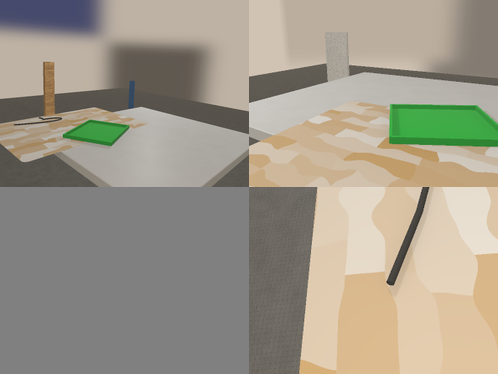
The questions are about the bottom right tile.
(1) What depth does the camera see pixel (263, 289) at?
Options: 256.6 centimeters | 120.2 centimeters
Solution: 120.2 centimeters
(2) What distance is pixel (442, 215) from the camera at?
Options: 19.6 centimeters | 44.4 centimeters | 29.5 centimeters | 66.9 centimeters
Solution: 29.5 centimeters
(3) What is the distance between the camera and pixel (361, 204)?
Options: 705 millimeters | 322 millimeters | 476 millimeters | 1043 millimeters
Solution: 322 millimeters
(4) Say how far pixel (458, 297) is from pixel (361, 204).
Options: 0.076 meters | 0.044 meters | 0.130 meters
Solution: 0.130 meters
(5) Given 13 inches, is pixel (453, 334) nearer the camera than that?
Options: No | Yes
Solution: Yes
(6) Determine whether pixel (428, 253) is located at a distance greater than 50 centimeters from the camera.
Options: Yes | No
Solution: No
